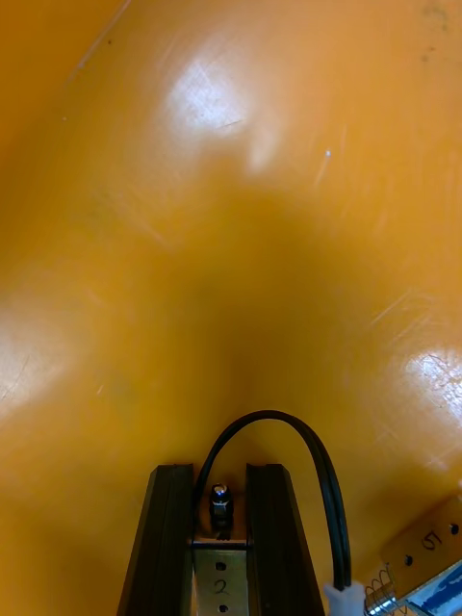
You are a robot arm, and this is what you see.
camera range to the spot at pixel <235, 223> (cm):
8.3
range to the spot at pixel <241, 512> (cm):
9.5
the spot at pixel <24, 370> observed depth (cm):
9.2
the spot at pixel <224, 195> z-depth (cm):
8.2
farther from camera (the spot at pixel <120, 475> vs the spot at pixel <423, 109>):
spot at pixel <120, 475>
